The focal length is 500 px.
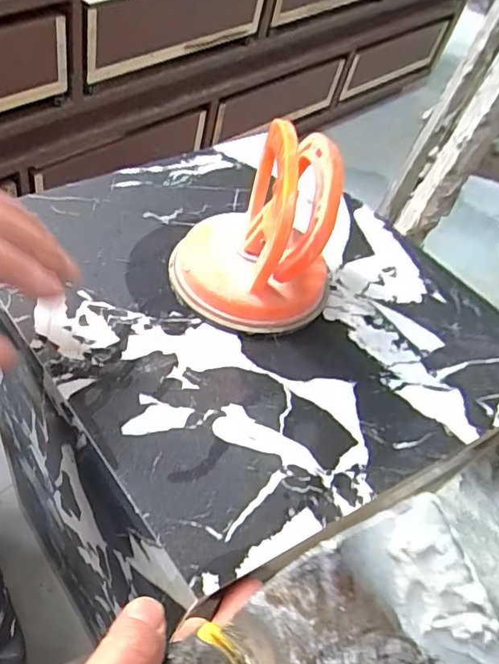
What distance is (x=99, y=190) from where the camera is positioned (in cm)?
46.2

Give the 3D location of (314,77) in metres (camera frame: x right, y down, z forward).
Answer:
(0.112, -0.553, 1.562)

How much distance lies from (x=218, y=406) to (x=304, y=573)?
156 millimetres

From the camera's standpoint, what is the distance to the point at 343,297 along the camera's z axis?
429 mm

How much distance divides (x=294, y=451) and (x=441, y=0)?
5.642 feet

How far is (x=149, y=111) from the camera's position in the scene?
3.954 feet

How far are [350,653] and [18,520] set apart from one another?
28.05 inches

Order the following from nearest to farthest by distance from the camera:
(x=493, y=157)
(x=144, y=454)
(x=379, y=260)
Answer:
(x=144, y=454) → (x=379, y=260) → (x=493, y=157)

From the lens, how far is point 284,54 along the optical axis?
4.687 ft

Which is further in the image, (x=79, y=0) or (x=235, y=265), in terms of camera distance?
(x=79, y=0)

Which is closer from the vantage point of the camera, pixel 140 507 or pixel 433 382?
pixel 140 507

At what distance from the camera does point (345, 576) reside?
173 mm

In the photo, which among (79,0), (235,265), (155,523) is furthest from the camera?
(79,0)

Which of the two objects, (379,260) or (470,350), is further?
(379,260)

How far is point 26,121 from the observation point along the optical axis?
1.019m

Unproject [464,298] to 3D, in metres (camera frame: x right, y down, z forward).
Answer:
(0.153, -0.008, 0.459)

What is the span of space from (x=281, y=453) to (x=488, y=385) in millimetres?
162

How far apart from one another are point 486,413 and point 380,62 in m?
1.503

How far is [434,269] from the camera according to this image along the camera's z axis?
475 millimetres

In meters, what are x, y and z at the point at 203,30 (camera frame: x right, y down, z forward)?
(-0.124, -0.539, 1.225)

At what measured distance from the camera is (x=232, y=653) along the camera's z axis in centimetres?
17.4

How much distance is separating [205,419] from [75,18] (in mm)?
908

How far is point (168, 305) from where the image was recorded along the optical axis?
1.242ft
